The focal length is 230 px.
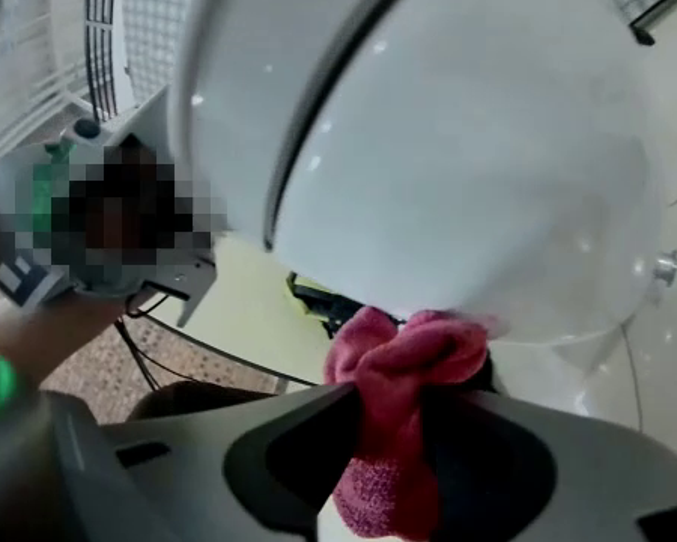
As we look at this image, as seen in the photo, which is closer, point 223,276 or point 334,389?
point 334,389

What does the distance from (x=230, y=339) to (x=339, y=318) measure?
39.0 centimetres

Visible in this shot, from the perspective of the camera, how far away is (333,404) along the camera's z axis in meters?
0.08

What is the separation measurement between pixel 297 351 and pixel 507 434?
0.85 m

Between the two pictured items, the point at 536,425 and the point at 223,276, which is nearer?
the point at 536,425

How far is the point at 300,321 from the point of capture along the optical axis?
89.5 centimetres

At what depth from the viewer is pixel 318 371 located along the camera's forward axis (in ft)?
2.71

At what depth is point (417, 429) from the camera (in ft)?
0.28

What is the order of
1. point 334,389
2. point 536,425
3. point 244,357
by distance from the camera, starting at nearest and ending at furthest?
point 536,425, point 334,389, point 244,357

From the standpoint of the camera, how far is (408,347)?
0.306 ft

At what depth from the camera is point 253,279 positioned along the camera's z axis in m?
0.91

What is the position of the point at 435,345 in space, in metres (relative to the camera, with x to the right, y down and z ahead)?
(0.042, 0.034, 0.091)

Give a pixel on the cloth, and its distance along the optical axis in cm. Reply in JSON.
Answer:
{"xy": [412, 353], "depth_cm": 9.2}

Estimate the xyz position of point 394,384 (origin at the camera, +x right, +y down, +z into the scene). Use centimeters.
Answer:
(2.3, 5.1, 9.1)

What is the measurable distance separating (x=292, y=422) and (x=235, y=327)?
83.1cm

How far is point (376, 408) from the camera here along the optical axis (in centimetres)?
9.0

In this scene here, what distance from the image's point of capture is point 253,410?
2.66 inches

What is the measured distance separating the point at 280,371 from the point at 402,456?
785 millimetres

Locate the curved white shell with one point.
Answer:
[465,118]
